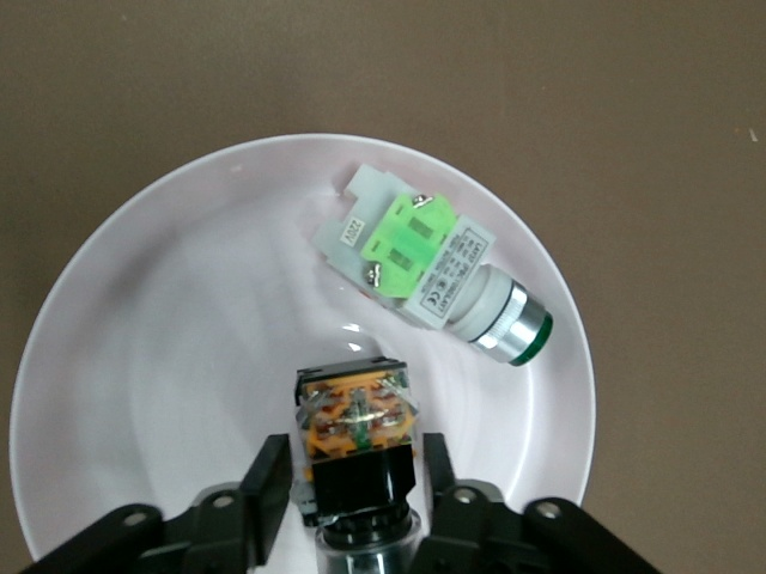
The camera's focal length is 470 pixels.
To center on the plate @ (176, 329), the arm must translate left.
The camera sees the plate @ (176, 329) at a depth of 150 mm.
